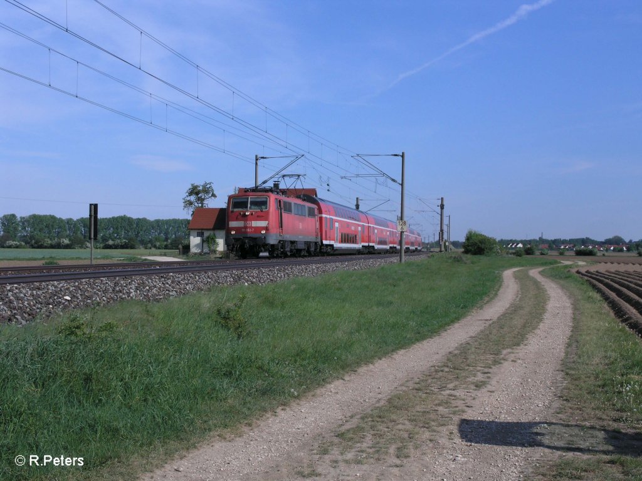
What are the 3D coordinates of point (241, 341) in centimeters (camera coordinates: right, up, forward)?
(-134, -170, 977)

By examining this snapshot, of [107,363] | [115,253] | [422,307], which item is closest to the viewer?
[107,363]

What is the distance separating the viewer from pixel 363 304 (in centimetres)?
1706

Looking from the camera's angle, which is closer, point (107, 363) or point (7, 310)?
point (107, 363)

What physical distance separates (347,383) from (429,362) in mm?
2143

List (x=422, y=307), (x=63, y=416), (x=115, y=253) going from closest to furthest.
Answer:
(x=63, y=416) → (x=422, y=307) → (x=115, y=253)

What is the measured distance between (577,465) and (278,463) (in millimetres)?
2636

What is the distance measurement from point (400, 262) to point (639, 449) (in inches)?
1194

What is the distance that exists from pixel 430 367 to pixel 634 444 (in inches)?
160

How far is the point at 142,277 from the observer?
46.5 feet

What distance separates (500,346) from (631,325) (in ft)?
18.8

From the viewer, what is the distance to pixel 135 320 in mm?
9594

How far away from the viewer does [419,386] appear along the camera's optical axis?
8234 millimetres

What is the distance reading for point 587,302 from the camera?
872 inches

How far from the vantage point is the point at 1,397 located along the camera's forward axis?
5.58m

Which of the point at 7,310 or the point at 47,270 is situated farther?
the point at 47,270

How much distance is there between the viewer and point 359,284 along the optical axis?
20.8 metres

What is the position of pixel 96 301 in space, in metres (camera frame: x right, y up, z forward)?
(-4.38, -1.19, 11.34)

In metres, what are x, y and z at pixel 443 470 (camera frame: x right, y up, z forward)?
(1.06, -2.00, 5.04)

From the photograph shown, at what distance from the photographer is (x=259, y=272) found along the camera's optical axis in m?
19.6

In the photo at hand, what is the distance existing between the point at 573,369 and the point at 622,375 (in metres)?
0.80

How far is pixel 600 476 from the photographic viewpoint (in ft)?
15.8
